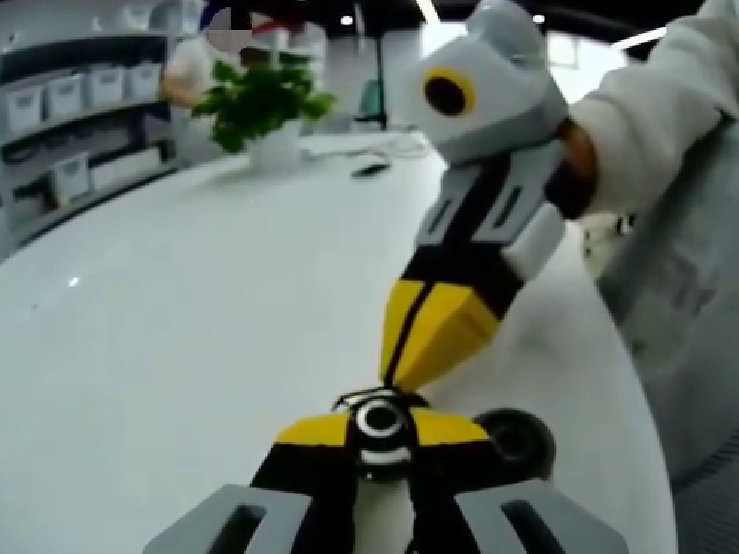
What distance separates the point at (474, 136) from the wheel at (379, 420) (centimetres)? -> The point at (474, 136) and the wheel at (379, 420) are 14.4 cm apart.
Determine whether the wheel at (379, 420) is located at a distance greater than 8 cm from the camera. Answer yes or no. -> yes
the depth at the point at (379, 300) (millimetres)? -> The point at (379, 300) is at a depth of 233 mm.
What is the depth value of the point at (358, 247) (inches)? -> The distance from the camera to the point at (358, 247) is 12.4 in.
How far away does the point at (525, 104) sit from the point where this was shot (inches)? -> The depth of the point at (525, 104) is 4.5 in.
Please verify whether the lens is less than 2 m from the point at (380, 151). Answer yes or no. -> yes
